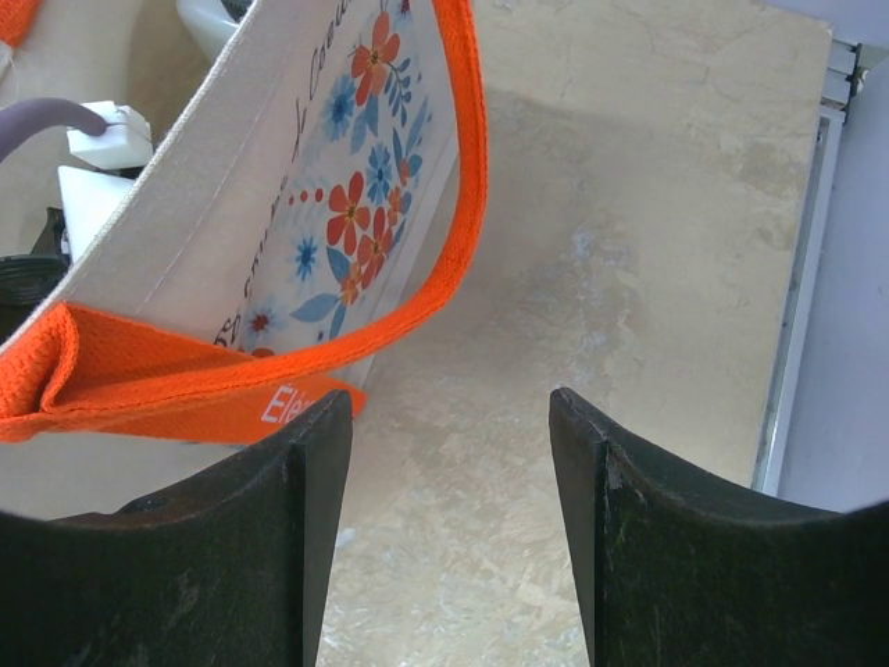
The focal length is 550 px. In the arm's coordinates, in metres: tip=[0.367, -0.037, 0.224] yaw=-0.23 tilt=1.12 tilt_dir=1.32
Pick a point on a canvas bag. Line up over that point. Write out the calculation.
Canvas bag: at (184, 263)
Where the gripper would land: (439, 440)
Error right in the image ~ -0.071 m
Error up in the image ~ 0.034 m
Image right, in the arm's axes = (cos(yaw), sin(yaw)) = (cos(-0.23), sin(-0.23)) = (0.974, -0.228)
Image up, in the arm's axes = (-sin(yaw), cos(yaw)) = (0.228, 0.974)
Move = error right * image right + error up * image up = -0.071 * (0.974, -0.228) + 0.034 * (0.228, 0.974) = (-0.061, 0.049) m
Target = tip + move = (0.367, -0.037) + (-0.061, 0.049) = (0.306, 0.012) m
Length of the move = sqrt((-0.061)**2 + 0.049**2) = 0.078 m
Lined up already (within 0.02 m)? 0.078 >= 0.02, so no
